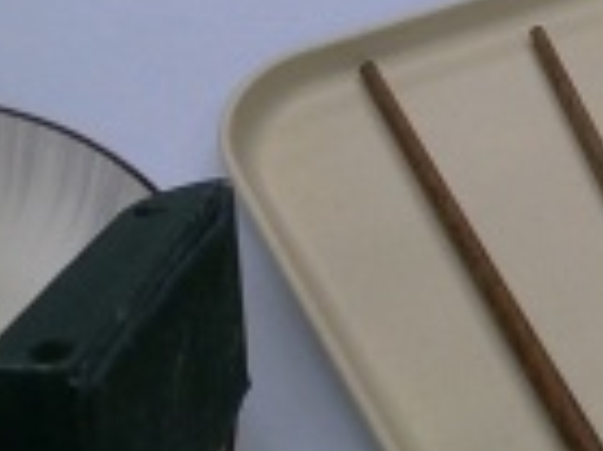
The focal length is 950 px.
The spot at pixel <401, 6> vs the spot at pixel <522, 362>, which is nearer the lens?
spot at pixel <522, 362>
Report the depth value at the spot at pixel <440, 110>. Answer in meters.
0.258
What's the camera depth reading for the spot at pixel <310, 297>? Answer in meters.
0.206
